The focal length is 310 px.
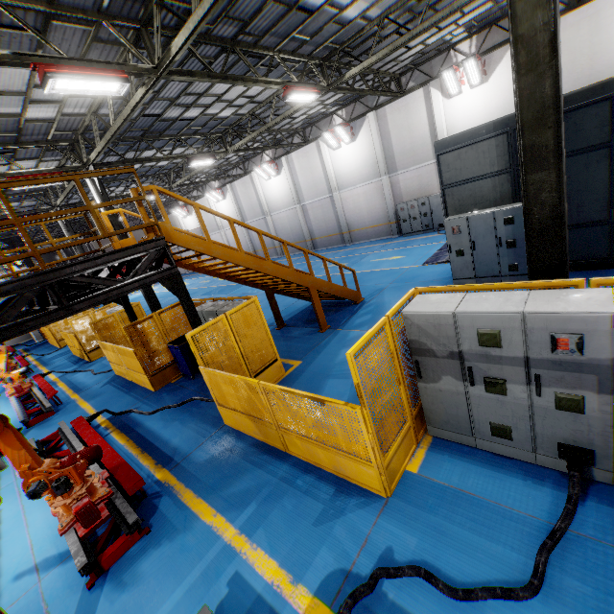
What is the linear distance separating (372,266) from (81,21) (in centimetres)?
1320

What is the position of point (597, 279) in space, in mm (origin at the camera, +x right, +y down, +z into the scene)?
(3198, -301, 3383)

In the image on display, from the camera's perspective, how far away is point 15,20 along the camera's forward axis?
5914 mm

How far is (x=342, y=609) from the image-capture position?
2758 millimetres

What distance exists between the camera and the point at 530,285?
380 centimetres

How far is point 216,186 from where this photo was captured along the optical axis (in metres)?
31.8

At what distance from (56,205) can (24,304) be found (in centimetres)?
1773

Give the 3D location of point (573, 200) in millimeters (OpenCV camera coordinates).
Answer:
(7073, -2816, 8156)

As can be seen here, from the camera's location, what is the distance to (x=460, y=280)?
1023cm

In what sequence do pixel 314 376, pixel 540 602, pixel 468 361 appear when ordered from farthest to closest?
1. pixel 314 376
2. pixel 468 361
3. pixel 540 602

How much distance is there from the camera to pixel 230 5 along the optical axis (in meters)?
7.87

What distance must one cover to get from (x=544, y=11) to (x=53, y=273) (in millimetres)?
7358

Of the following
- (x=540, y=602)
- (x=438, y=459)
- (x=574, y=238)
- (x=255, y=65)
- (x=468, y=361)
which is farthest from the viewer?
(x=255, y=65)

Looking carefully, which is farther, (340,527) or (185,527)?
(185,527)

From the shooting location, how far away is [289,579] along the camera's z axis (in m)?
3.60

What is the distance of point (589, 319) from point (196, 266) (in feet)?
28.5

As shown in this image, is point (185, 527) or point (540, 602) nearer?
point (540, 602)

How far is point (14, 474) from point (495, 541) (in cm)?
1028

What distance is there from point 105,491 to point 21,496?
10.5 ft

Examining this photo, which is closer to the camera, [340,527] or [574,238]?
[340,527]

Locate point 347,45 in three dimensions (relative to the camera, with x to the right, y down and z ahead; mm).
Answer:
(1567, -10046, 11797)

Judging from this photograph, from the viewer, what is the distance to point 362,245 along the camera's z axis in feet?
74.7

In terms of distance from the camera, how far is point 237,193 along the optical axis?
30.2m
